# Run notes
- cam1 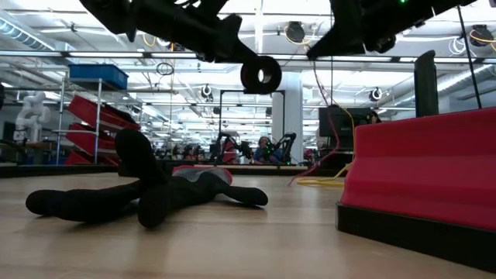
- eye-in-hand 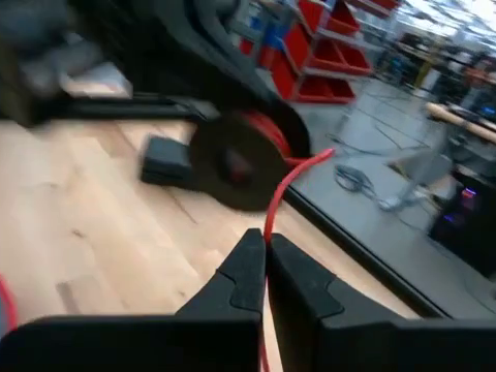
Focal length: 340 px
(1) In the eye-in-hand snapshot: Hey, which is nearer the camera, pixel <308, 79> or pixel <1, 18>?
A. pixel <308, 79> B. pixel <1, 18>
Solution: B
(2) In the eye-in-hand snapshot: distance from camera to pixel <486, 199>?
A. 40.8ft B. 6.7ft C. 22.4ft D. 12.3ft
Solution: B
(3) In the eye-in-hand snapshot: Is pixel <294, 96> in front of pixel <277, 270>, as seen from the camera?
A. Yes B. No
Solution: B
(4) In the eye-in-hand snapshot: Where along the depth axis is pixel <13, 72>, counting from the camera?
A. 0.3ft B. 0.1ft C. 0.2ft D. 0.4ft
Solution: D
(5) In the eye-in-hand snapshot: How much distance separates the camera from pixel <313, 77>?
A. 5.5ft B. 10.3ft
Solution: B
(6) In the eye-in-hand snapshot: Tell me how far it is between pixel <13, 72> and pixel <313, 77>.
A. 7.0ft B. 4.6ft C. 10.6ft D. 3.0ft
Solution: C
